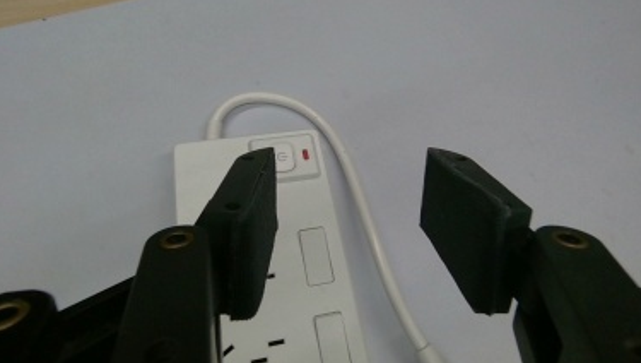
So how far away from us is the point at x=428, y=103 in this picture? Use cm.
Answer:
In camera coordinates, the point at x=428, y=103 has a depth of 27.4 cm.
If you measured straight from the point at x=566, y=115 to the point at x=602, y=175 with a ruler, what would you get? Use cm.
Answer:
The point at x=602, y=175 lies at a distance from the point at x=566, y=115 of about 5.2 cm.
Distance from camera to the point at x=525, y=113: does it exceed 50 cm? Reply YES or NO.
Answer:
NO
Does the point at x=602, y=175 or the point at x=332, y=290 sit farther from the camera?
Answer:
Of the point at x=602, y=175 and the point at x=332, y=290, the one with the larger depth is the point at x=602, y=175.
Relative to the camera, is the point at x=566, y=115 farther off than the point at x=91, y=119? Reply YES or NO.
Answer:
YES
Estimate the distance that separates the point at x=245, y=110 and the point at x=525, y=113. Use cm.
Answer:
Measured in 3D, the distance from the point at x=245, y=110 to the point at x=525, y=113 is 20.9 cm.
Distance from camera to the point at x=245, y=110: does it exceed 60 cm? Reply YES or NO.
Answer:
NO
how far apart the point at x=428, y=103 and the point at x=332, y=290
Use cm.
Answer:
The 3D distance between the point at x=428, y=103 and the point at x=332, y=290 comes to 15.9 cm.
